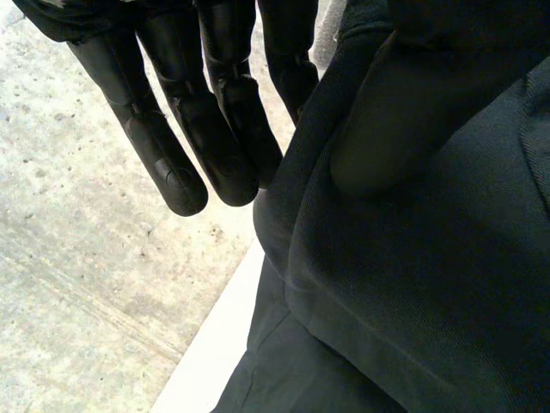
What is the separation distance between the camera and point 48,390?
1.491ft

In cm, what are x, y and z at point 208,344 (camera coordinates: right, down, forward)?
(-10.1, 20.2, 50.1)

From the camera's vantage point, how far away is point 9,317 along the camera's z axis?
0.455m

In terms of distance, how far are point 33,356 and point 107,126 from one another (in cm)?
37.6

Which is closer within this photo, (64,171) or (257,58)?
(64,171)

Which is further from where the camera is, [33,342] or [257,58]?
[257,58]

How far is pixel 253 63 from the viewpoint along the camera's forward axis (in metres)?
0.809

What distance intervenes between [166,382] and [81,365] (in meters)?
0.126

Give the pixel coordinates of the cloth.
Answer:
(430, 283)

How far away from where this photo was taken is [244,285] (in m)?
0.547

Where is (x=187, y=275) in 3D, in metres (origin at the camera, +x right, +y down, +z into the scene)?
(-0.155, 0.117, 0.592)

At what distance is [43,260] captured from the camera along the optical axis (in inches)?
19.40

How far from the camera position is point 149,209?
23.27 inches

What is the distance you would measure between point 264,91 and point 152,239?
1.446 feet

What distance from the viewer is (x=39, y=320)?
1.545 feet

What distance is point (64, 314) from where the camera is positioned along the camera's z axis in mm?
487

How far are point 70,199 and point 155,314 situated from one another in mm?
229
